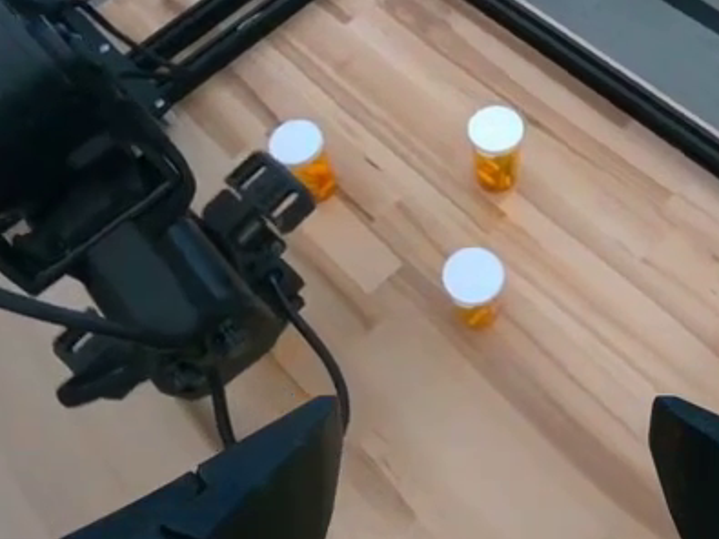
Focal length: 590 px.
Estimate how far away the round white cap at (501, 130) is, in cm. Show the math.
Actual span ≈ 4.4 cm
Edge pixels: (468, 130), (523, 130)
Span in the image = 523 - 468 = 55 px
Distance = focal length * actual span / span in the image = 590 * 4.4 / 55 = 47.2 cm
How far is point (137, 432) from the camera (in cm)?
48.0
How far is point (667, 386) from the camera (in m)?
0.460
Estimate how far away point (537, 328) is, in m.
0.487
